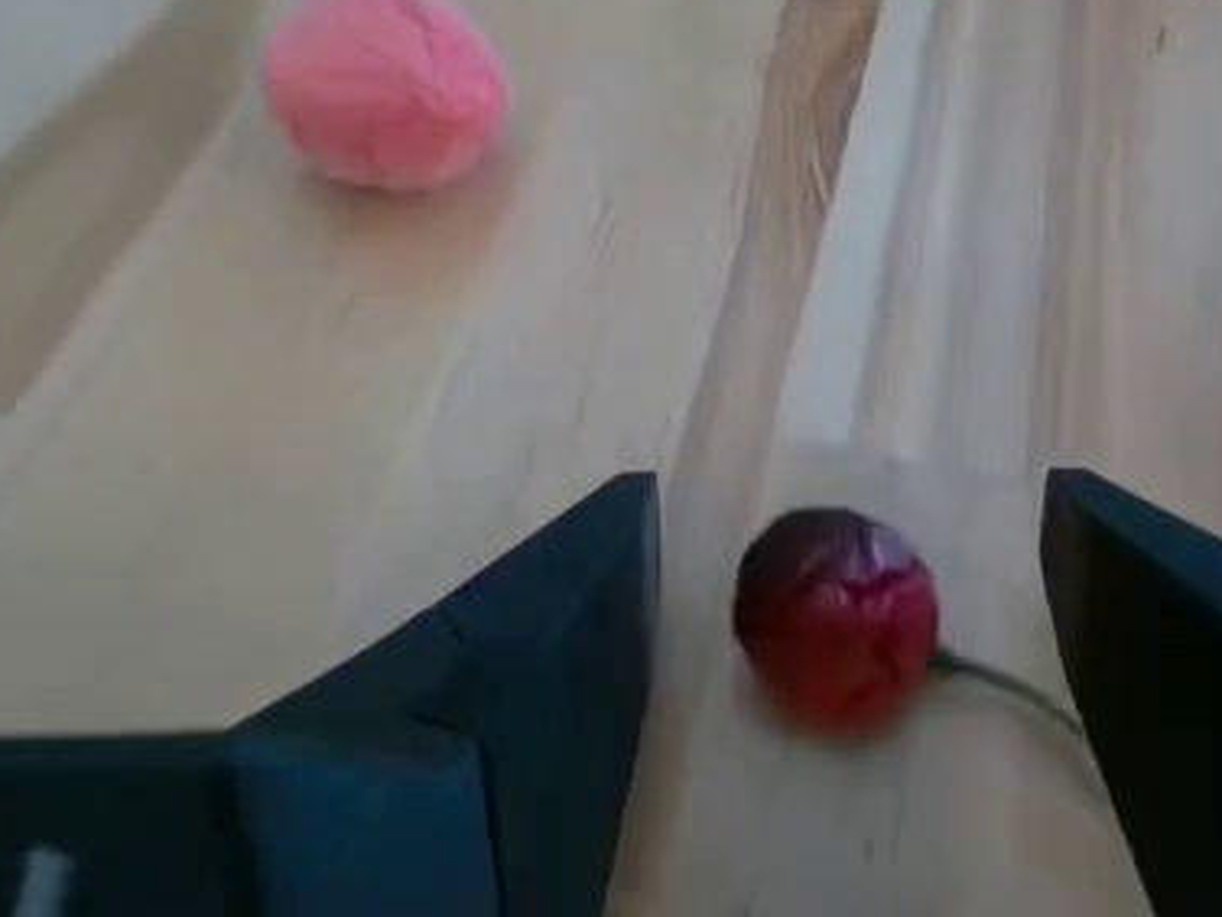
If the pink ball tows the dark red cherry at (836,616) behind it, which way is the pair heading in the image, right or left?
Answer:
left
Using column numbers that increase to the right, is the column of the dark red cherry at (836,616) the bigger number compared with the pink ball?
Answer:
yes
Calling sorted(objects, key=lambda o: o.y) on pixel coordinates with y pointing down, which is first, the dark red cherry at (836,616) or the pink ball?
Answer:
the pink ball
